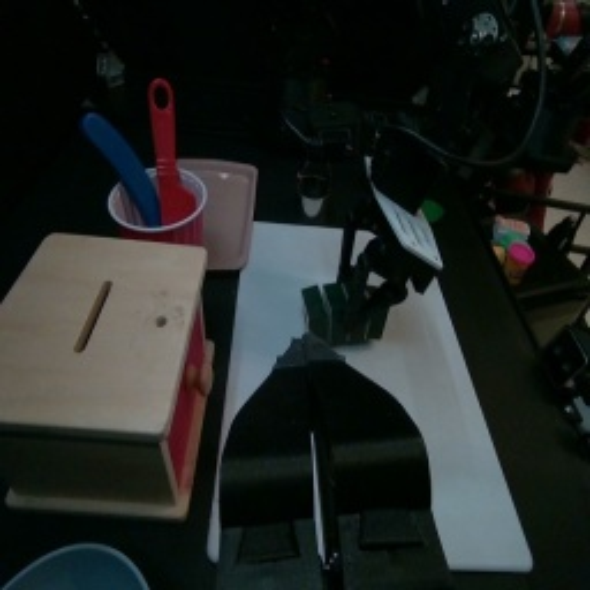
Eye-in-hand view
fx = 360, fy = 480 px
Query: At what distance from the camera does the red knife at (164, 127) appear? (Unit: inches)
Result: Looks like 13.1 inches.
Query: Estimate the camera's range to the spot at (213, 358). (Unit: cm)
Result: 34.1 centimetres from the camera.
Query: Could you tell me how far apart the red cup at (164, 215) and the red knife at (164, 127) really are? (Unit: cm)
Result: Roughly 6.2 centimetres.
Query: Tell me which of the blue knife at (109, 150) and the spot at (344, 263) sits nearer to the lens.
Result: Closer: the blue knife at (109, 150)
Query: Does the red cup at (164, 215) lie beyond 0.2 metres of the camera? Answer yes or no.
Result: yes
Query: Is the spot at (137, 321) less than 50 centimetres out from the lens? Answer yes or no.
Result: yes
